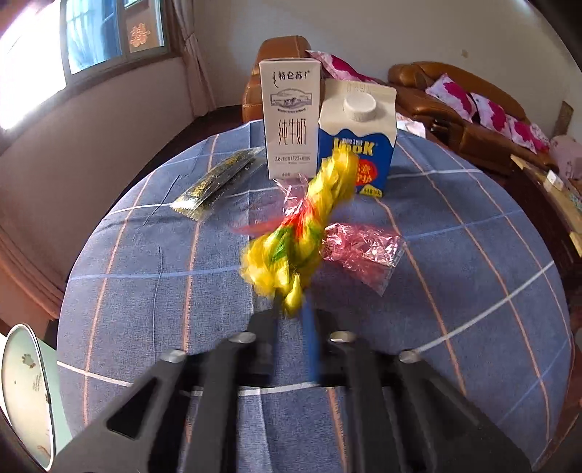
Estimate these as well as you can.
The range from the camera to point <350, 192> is 4.9 in.
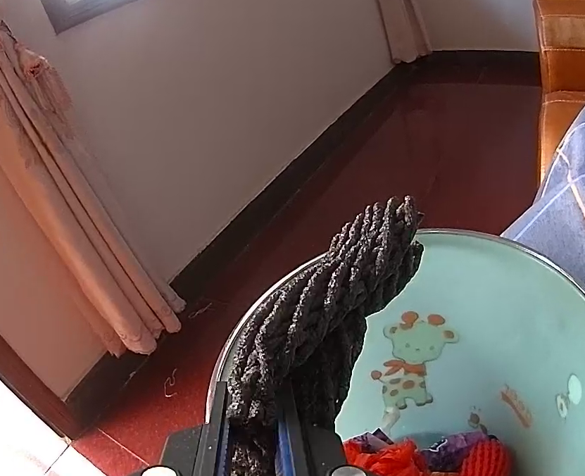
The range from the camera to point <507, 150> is 61.1 in.
